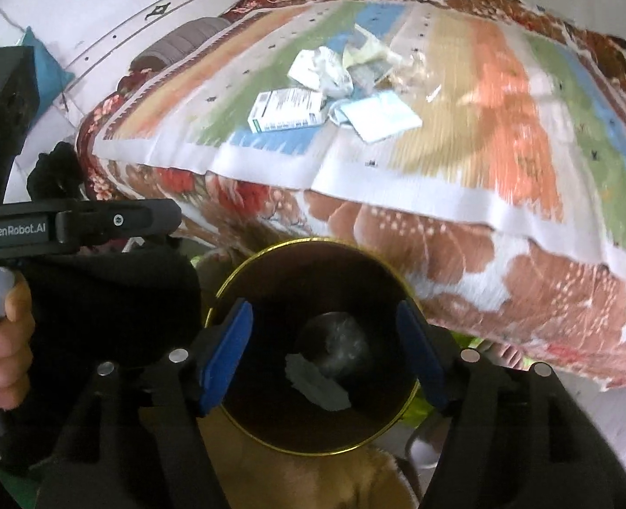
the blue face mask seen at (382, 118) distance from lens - 11.1 in
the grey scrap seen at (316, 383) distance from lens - 17.1 in
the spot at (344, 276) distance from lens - 14.7 in
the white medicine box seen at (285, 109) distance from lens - 12.5 in
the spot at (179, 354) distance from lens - 3.4 in
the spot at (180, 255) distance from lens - 16.0 in
